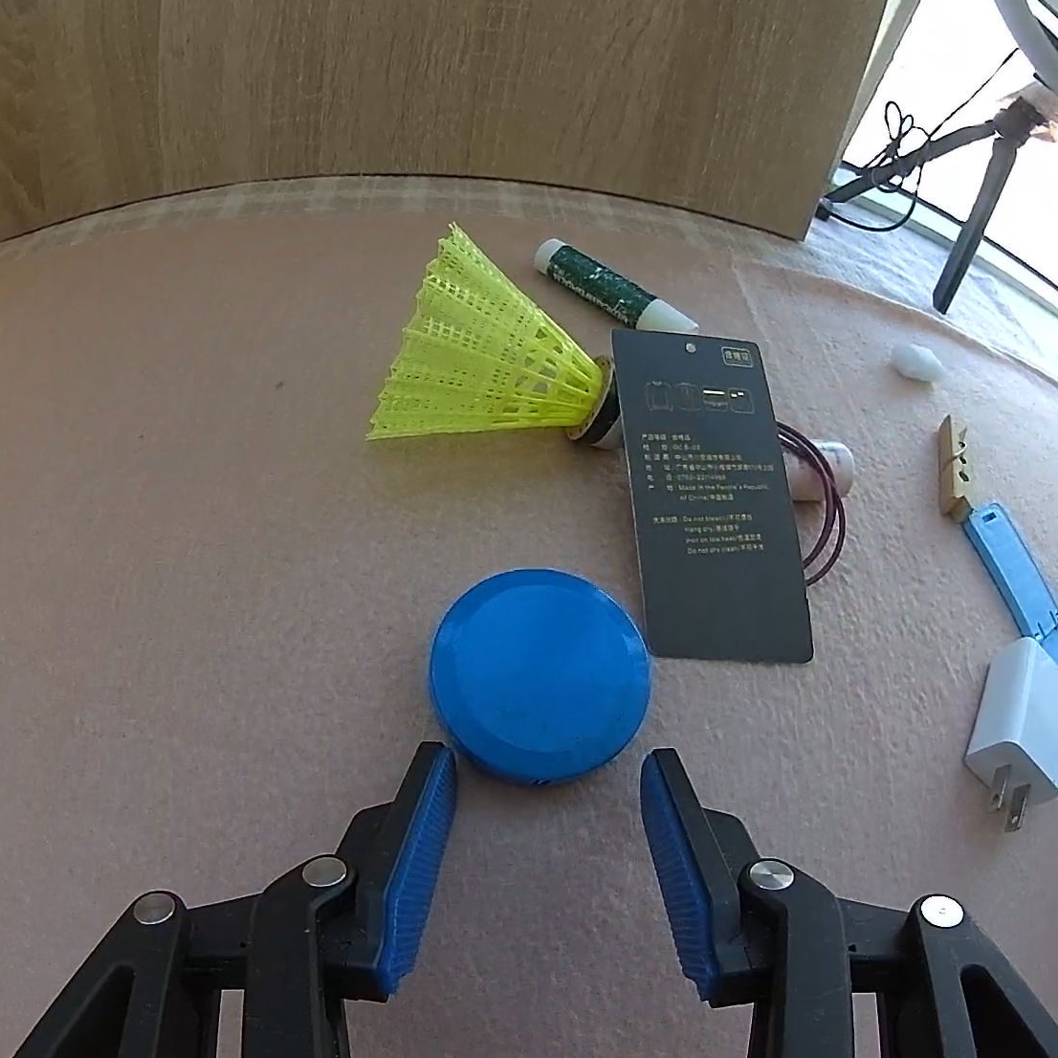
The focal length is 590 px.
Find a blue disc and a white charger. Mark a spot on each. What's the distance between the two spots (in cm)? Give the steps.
Blue disc: pixel (537, 662), depth ≈ 12.0 cm
White charger: pixel (1015, 753), depth ≈ 13.3 cm
Difference in the image plane ≈ 14.7 cm
Depth difference = 13.3 - 12.0 = 1.3 cm
Straight-line distance = sqrt(difference in the image plane^2 + depth difference^2) = sqrt(14.7^2 + 1.3^2) = 14.8 cm
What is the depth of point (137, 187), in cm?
20.6
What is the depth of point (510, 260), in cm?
21.6
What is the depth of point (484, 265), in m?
0.13
